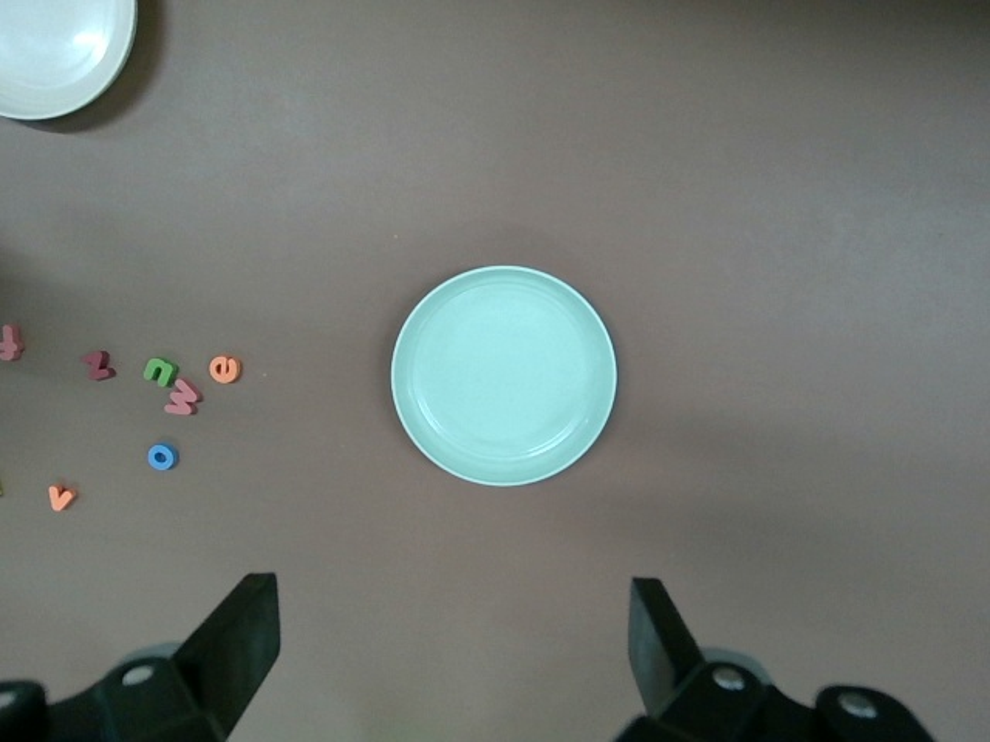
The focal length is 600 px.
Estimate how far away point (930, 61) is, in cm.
49.5
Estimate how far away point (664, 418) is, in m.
0.559
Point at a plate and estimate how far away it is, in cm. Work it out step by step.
Position in the image: (503, 362)
Edge pixels: (392, 375), (616, 375)
Size in the image = 616 - 392 = 224 px
Physical size ~ 20.0 cm
Distance = focal length * physical size / size in the image = 600 * 20.0 / 224 = 53.6 cm
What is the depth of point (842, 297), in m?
0.534
